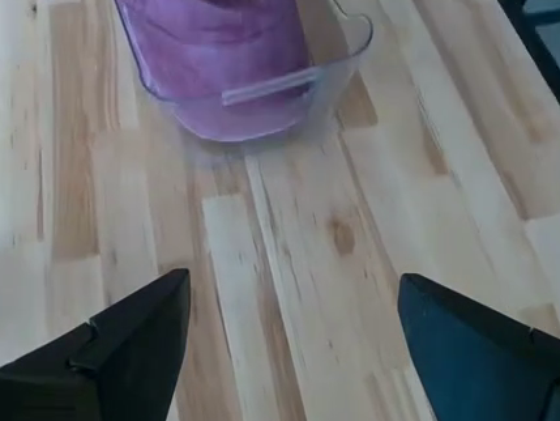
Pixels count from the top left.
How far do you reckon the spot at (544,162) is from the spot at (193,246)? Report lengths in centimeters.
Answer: 33.1 centimeters.
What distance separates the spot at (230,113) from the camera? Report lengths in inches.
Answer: 13.5 inches.
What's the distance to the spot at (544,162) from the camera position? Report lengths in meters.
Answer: 0.400 meters.
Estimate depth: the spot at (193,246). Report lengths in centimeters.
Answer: 34.7 centimeters.
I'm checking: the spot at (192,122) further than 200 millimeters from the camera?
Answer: Yes.
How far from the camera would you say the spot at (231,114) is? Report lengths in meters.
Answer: 0.345 meters.
